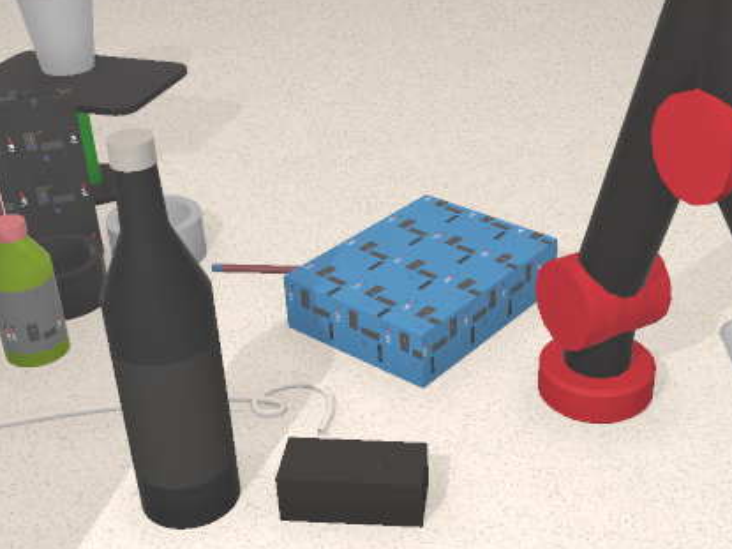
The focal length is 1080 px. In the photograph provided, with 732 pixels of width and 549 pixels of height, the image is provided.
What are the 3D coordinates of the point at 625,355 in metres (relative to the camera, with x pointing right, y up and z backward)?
(0.218, -0.068, -0.898)

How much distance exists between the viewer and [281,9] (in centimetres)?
196.2

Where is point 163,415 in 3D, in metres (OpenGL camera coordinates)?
(-0.141, -0.099, -0.770)

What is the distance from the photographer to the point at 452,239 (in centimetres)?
107.5

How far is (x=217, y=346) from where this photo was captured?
30.71 inches

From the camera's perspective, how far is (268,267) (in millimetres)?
1145

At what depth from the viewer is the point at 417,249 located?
1.060 m

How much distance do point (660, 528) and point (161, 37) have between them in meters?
1.327

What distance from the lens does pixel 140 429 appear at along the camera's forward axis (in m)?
0.783

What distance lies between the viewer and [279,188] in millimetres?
1328

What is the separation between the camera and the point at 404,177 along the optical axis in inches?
52.73

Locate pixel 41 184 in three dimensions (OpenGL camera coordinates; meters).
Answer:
(-0.333, 0.092, -1.145)

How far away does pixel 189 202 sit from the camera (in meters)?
1.195
